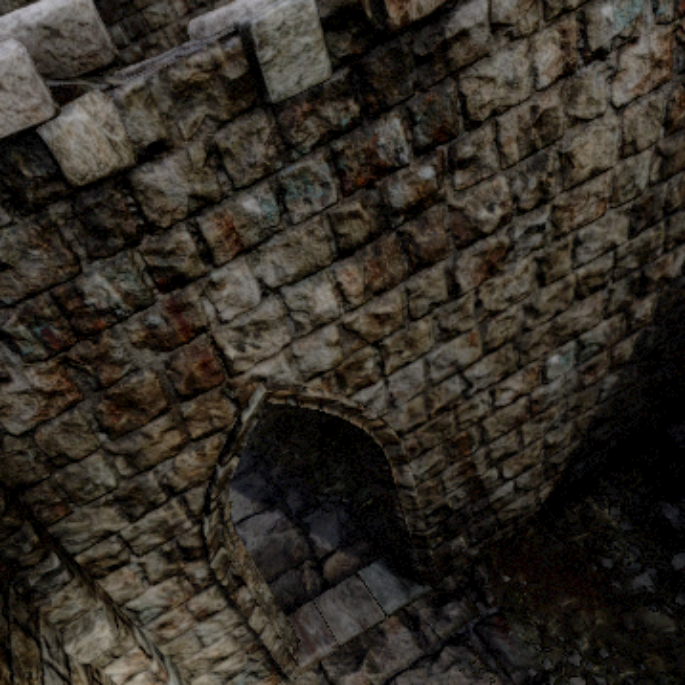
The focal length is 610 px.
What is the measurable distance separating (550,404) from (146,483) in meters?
4.30

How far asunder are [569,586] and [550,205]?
4526mm

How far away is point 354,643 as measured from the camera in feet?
23.8

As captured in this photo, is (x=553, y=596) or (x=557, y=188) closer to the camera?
(x=557, y=188)

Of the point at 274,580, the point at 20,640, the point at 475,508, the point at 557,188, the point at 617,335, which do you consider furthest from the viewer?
the point at 274,580

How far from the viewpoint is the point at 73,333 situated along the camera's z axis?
12.3 ft

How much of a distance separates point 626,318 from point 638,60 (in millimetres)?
2547

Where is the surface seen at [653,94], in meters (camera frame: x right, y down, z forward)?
(2.34, -1.88, 5.11)

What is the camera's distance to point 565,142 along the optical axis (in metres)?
4.93

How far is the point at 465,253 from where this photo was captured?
498 centimetres

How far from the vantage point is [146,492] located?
463 cm

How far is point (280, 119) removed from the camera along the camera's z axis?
3775mm

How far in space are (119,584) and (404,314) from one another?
332cm

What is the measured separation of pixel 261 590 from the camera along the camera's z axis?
20.4 ft

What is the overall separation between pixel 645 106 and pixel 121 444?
4.77 metres

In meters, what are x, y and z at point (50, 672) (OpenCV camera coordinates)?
(-2.08, 2.36, 4.04)

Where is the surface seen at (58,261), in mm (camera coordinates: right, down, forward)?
(-1705, -480, 3507)

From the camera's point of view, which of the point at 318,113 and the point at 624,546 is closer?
the point at 318,113

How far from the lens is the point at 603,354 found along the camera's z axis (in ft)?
21.9

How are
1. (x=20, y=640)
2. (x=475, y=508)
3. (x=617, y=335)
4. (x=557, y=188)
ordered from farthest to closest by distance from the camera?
1. (x=475, y=508)
2. (x=617, y=335)
3. (x=557, y=188)
4. (x=20, y=640)

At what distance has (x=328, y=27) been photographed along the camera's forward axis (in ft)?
12.0

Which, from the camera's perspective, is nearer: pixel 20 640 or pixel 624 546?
pixel 20 640

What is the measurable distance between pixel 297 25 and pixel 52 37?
54.3 inches
